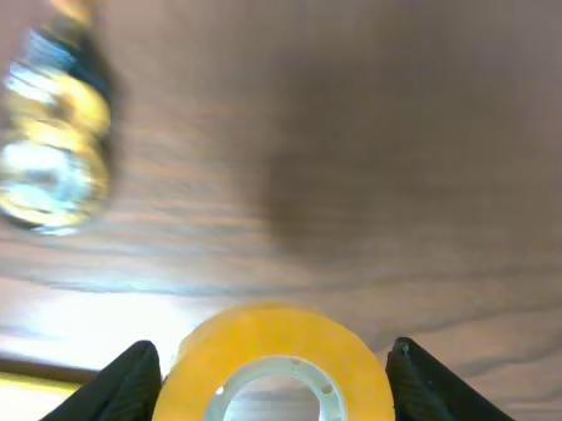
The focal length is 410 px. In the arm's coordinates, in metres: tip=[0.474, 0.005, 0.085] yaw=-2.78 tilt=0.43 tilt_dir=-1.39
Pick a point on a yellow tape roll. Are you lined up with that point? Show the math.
Yellow tape roll: pixel (272, 332)
Going straight down, the gripper lands at: (251, 299)
Error right in the image ≈ 0.000 m
Error up in the image ≈ 0.014 m (measured parallel to the ground, though from here the point appears below the landing spot)
Image right, in the arm's axes = (cos(yaw), sin(yaw)) = (cos(-2.78), sin(-2.78)) = (-0.935, -0.354)
Image up, in the arm's axes = (-sin(yaw), cos(yaw)) = (0.354, -0.935)
Move = error right · image right + error up · image up = 0.000 · (-0.935, -0.354) + 0.014 · (0.354, -0.935) = (0.005, -0.013) m
New position = tip + move = (0.474, 0.005) + (0.005, -0.013) = (0.479, -0.008) m
Distance to move = √(0.005² + (-0.013)²) = 0.014 m
Lined up (within 0.02 m)? 0.014 < 0.02, so yes
